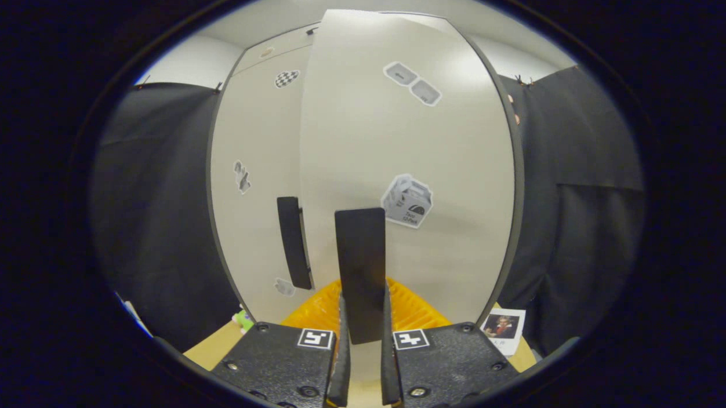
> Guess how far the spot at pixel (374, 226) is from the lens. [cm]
13.0 centimeters.
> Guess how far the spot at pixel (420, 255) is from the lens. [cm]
22.0 centimeters.
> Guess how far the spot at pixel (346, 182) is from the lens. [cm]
19.3 centimeters.
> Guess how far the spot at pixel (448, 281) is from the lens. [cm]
22.0 centimeters.
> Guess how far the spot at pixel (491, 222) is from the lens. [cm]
19.8 centimeters.
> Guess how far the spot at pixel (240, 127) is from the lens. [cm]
25.1 centimeters.
